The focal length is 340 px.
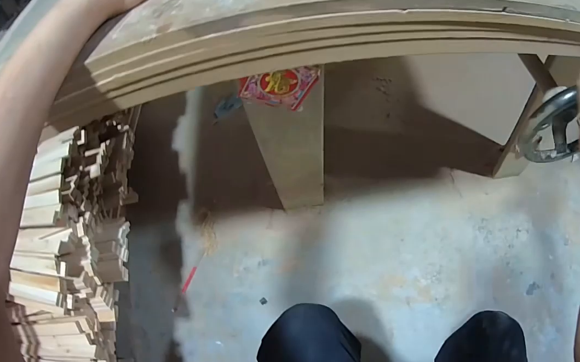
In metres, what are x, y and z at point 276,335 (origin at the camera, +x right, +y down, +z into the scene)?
(-0.031, 0.266, 0.548)

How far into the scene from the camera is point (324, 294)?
92.4 centimetres

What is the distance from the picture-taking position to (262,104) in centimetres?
64.5

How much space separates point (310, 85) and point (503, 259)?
2.579 feet

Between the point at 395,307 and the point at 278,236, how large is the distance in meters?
0.402

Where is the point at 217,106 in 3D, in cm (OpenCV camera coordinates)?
(-29.8, -29.7, 133.0)

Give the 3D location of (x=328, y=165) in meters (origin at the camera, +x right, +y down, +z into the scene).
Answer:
(0.136, -0.056, 1.200)

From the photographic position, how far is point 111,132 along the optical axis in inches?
32.69

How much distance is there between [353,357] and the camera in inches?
19.69

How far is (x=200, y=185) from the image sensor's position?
1171 mm

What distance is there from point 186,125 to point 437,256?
1.042m

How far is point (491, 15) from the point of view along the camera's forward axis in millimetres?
204

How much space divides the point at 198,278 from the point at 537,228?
44.19 inches

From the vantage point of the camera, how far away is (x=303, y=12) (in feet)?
0.686

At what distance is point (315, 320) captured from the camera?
525 mm

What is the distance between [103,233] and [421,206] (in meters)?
0.916

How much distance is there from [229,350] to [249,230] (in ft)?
1.231

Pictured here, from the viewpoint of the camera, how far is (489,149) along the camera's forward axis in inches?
40.48
